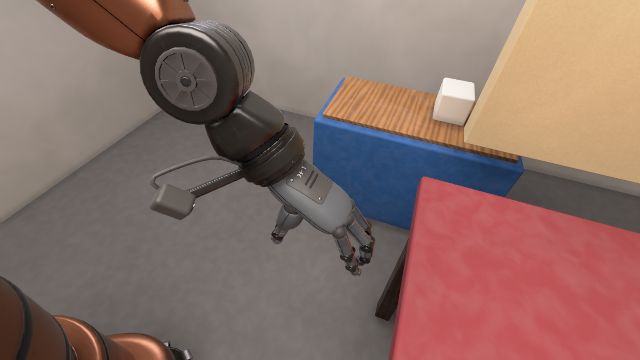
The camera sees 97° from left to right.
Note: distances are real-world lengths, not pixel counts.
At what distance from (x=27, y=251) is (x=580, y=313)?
2.023 m

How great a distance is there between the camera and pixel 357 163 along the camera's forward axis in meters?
1.326

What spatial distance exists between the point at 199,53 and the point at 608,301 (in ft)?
2.486

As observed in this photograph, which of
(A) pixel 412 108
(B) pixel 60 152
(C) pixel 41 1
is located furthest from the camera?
(B) pixel 60 152

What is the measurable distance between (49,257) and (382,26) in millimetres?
2057

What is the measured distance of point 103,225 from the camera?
146.5cm

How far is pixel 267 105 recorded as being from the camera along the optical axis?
252 millimetres

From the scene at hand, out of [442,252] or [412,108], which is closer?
[442,252]

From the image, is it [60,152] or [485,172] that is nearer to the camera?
[485,172]

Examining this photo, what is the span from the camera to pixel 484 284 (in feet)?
1.760

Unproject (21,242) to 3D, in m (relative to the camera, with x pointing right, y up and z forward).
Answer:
(-1.437, -0.301, 1.379)

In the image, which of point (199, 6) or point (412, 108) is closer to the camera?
point (412, 108)

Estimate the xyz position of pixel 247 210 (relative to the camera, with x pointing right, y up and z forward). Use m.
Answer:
(-0.398, -0.167, 1.572)

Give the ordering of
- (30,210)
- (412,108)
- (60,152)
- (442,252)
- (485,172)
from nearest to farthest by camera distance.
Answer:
(442,252), (485,172), (412,108), (30,210), (60,152)

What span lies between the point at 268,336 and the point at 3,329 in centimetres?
86.4

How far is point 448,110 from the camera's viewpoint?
1187 mm

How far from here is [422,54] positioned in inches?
65.45

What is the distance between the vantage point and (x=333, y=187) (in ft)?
0.911

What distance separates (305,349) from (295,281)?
0.279 metres

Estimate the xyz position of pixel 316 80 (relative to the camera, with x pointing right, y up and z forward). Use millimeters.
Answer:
(-25, 698, 2009)

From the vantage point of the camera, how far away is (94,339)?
67.3cm

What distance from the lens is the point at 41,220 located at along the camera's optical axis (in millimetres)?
1470

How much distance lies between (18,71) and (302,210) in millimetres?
1863
